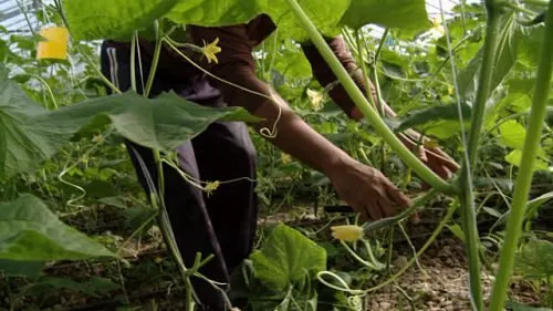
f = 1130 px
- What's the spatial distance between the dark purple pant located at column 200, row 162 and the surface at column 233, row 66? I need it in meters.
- approx 0.67m
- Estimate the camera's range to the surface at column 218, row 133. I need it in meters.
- Looks like 2.86m.
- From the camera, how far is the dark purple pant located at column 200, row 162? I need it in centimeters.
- I'd say 291cm.
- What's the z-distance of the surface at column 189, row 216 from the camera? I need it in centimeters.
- Maybe 258cm.
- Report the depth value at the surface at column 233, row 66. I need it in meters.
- Approximately 2.28m.
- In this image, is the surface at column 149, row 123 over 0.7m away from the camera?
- Yep
